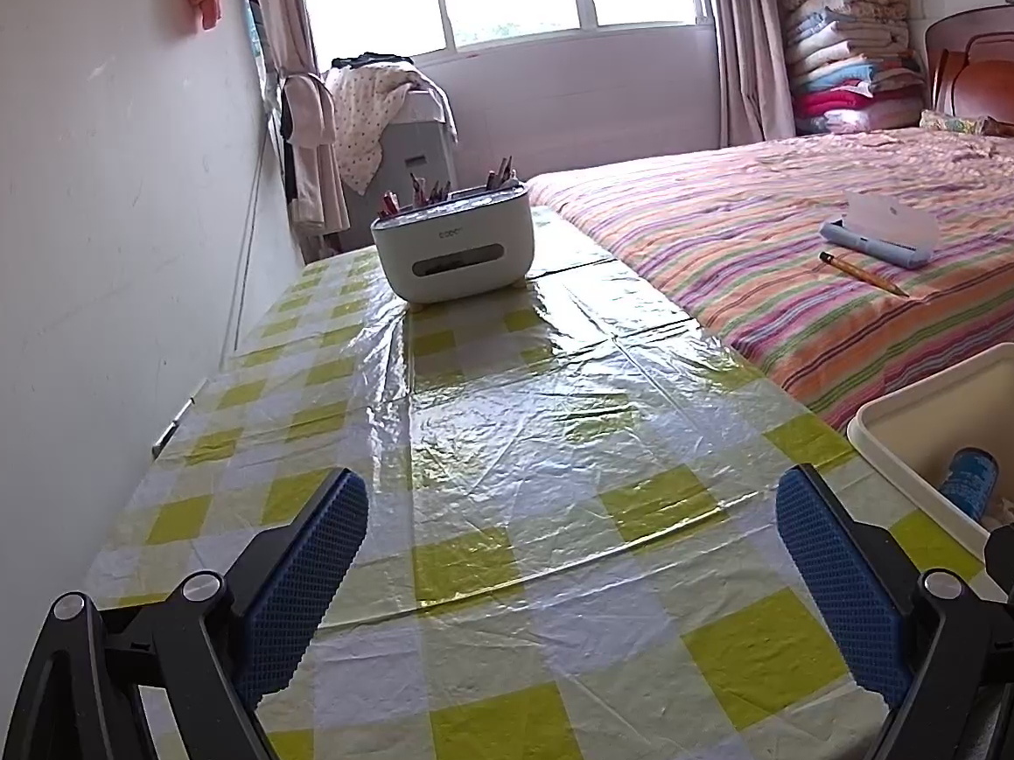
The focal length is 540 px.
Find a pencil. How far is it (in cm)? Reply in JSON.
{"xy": [865, 274], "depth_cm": 51.2}
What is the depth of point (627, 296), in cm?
59.5
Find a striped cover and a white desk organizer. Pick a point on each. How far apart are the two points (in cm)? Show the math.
Striped cover: at (975, 305), depth ≈ 46.1 cm
White desk organizer: at (456, 254), depth ≈ 63.9 cm
Gap across the image ≈ 57.8 cm
Depth gap = 63.9 − 46.1 = 17.8 cm
Distance = √(gap across the image² + depth gap²) = √(57.8² + 17.8²) = 60.5 cm
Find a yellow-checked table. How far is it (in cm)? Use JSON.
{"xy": [498, 457], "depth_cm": 35.6}
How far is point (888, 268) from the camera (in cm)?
51.9
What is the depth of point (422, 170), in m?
2.165
